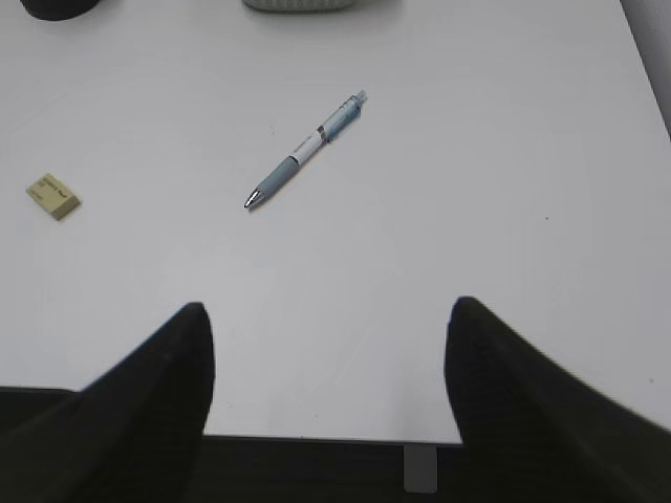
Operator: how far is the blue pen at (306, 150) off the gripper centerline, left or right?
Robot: left 1.5 cm
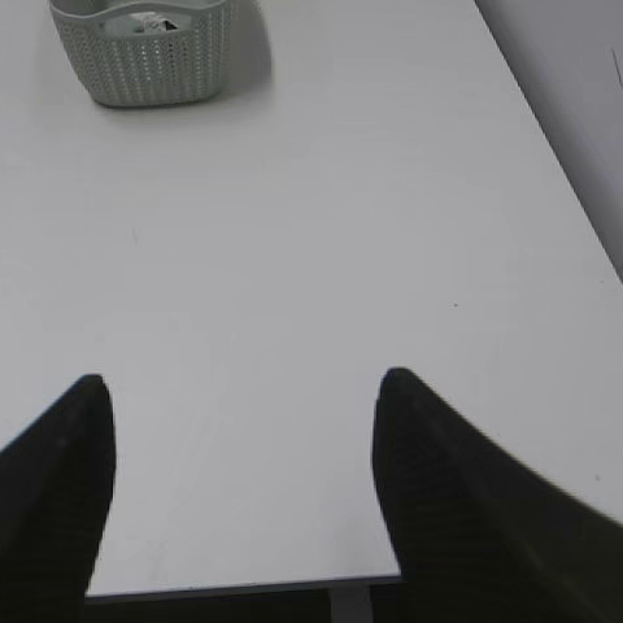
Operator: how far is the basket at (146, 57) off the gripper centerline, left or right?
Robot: left 7.0 cm
